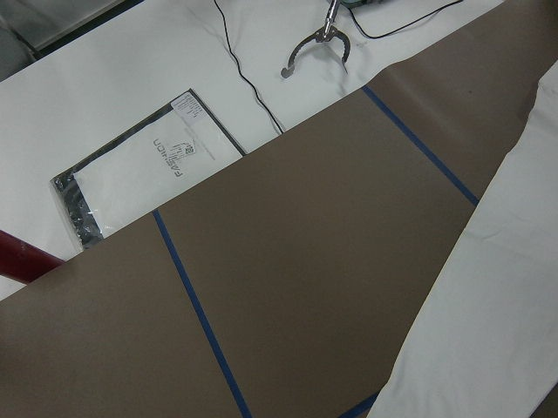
Query: How far is the spot at pixel (132, 348) from where the picture was taken?
a: 1929 mm b: 557 mm c: 1275 mm d: 842 mm
Result: b
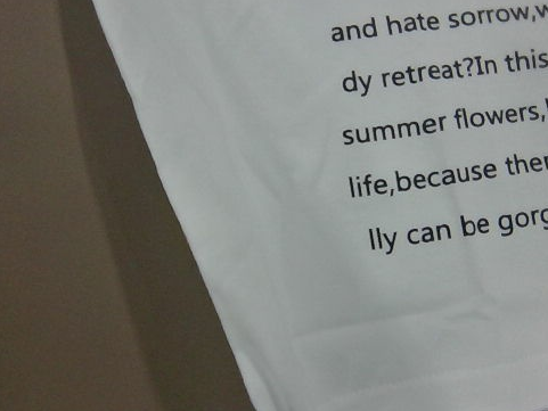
Query: How far is the spot at pixel (484, 97) from where the picture was taken?
a: 228 mm b: 439 mm c: 1629 mm d: 846 mm
Result: a
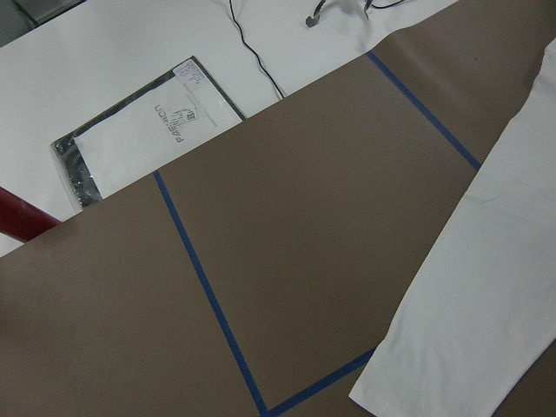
Query: How far is the spot at pixel (536, 70) from where the picture was taken?
a: 3582 mm b: 1968 mm c: 1081 mm d: 594 mm
Result: d
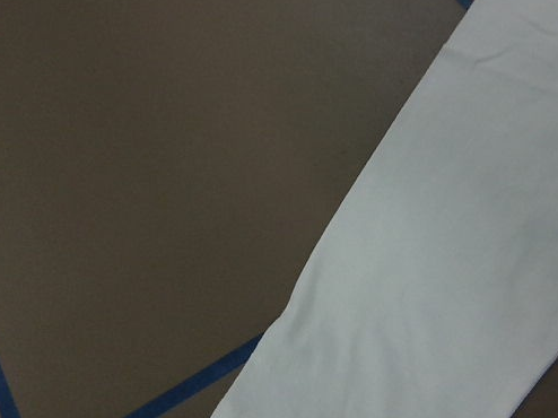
Query: How far is the spot at pixel (116, 172) from where the picture was taken?
a: 355 mm b: 194 mm
Result: a
